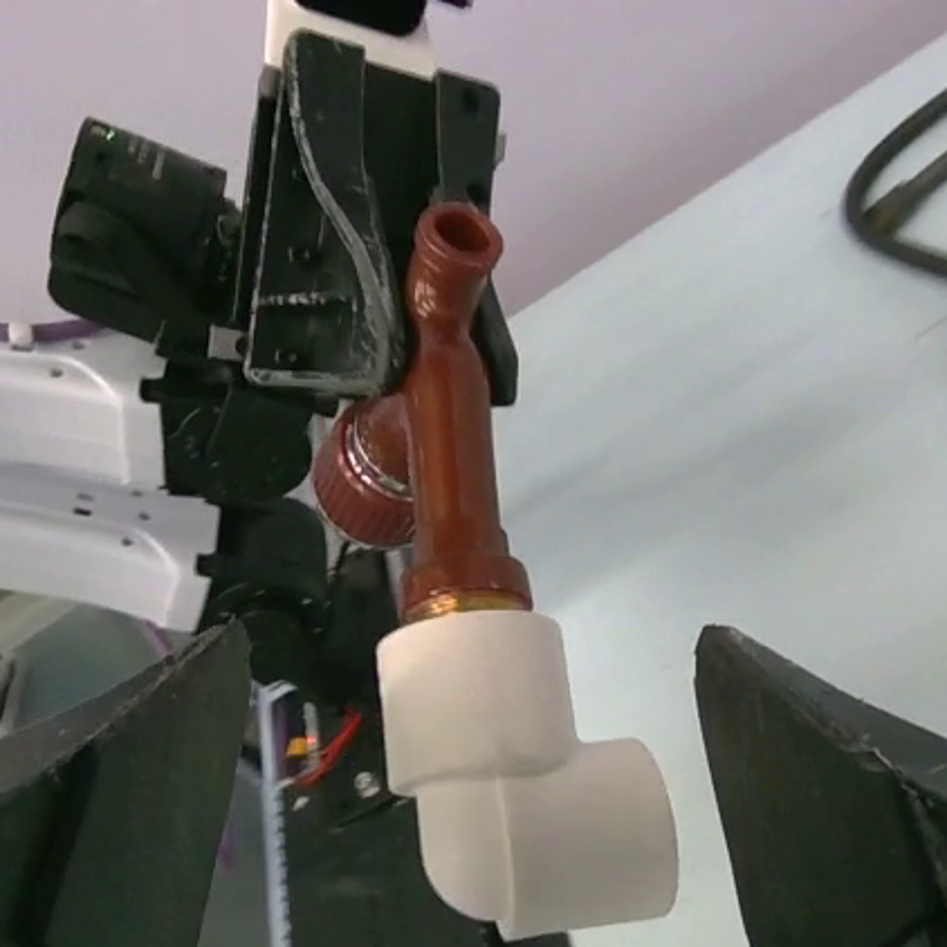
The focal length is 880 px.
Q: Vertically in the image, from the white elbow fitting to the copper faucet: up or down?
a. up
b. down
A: a
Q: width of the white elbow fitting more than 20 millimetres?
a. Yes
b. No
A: a
